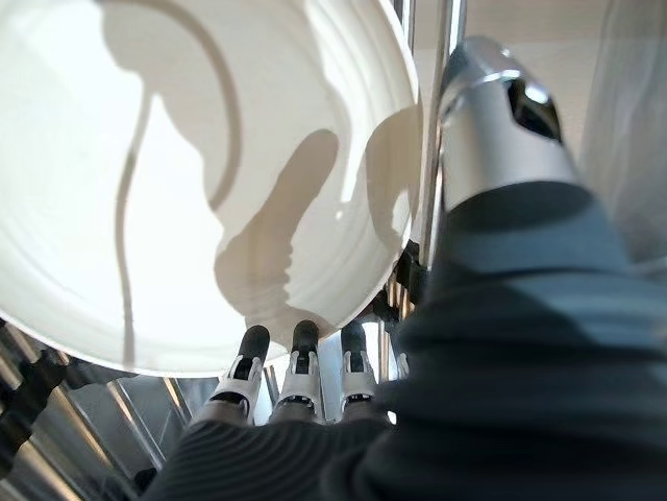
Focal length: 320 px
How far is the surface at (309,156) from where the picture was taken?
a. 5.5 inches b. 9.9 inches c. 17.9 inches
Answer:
a
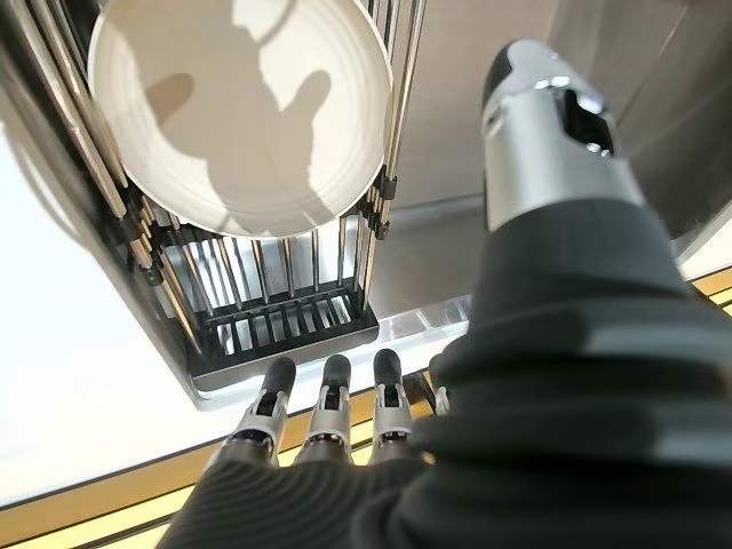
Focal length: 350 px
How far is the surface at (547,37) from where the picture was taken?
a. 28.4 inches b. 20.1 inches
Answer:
b
